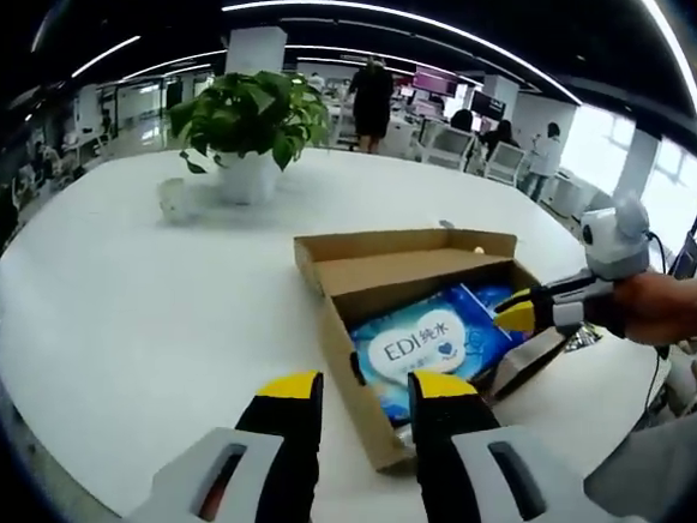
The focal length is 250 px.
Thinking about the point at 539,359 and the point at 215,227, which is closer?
the point at 539,359

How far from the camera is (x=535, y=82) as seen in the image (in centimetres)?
359.8

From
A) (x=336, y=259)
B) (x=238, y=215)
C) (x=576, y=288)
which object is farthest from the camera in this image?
(x=238, y=215)

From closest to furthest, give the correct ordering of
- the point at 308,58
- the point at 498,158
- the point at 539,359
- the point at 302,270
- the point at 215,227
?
the point at 539,359 < the point at 302,270 < the point at 215,227 < the point at 498,158 < the point at 308,58

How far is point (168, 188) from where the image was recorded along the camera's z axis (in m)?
0.412

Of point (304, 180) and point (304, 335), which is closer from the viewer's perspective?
point (304, 335)

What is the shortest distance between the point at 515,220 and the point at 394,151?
8.507 feet

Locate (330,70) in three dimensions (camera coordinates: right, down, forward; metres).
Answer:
(-0.556, -4.786, 5.037)

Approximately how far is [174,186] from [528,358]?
654 millimetres

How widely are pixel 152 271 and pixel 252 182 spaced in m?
0.278

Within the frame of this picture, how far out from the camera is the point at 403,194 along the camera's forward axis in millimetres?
695

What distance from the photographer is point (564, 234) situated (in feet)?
2.372

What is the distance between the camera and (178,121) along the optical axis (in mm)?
319

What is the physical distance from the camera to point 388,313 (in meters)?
0.272

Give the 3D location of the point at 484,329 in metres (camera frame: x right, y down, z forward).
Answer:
(0.154, 0.078, 0.253)

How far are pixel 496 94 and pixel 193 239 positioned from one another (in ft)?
23.248

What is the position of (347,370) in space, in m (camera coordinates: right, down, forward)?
(-0.002, 0.092, 0.202)

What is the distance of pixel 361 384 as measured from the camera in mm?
176

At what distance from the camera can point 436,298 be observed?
0.283 meters

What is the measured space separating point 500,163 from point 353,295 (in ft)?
10.388

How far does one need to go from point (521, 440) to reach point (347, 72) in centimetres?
697.9

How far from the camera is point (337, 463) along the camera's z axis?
0.589ft

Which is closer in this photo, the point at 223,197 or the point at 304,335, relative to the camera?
the point at 304,335
